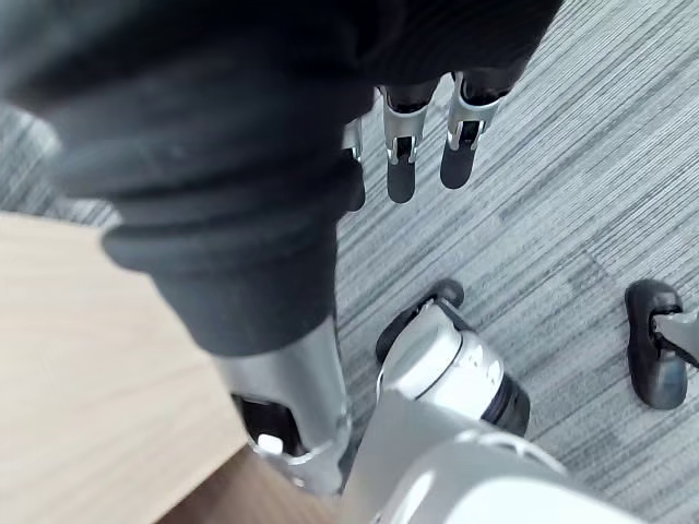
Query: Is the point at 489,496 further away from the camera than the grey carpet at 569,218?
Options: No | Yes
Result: No
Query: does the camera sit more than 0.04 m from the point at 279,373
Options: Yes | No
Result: Yes
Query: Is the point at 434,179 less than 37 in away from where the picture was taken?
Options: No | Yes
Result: Yes
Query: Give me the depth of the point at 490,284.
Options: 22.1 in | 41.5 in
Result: 22.1 in
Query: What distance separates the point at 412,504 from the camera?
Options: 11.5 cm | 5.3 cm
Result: 11.5 cm
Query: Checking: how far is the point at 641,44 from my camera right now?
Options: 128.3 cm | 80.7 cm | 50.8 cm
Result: 50.8 cm
